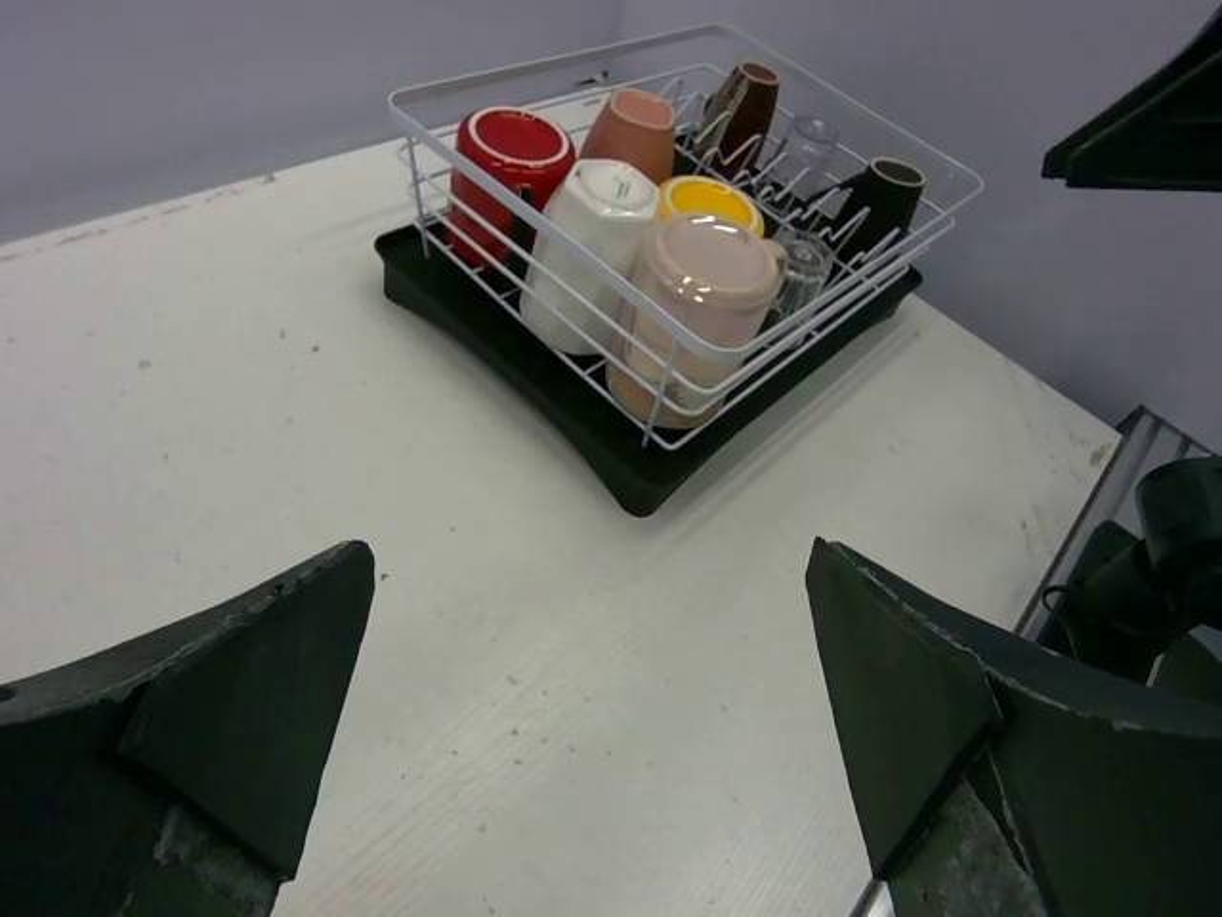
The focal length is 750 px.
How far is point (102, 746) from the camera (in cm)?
7.4
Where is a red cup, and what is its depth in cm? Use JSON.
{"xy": [516, 144], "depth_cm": 50.8}
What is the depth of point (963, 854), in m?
0.088
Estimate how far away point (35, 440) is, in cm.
44.0
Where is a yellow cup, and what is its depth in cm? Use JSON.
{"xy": [690, 191], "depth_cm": 52.7}
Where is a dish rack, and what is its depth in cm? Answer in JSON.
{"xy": [642, 459], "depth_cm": 49.1}
